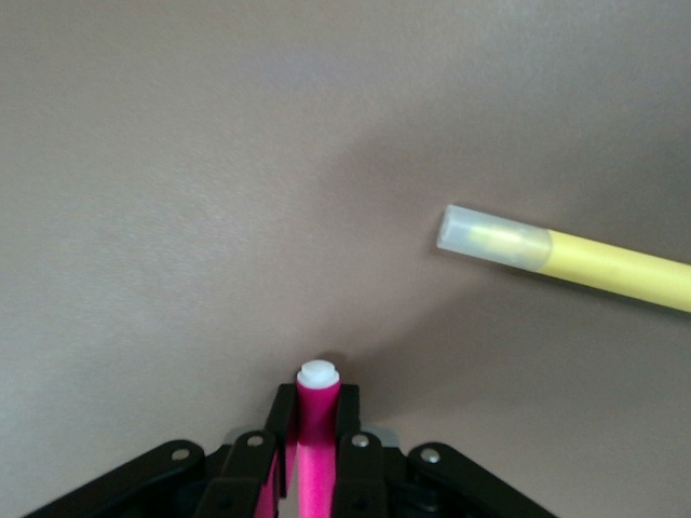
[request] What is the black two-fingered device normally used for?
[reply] Gripping and holding objects
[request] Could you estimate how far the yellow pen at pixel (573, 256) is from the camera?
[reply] The yellow pen at pixel (573, 256) appears at a camera distance of 144 mm.
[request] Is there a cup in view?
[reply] No, there is no cup in view.
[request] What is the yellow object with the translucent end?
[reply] A marker or highlighter pen
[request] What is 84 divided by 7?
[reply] 12
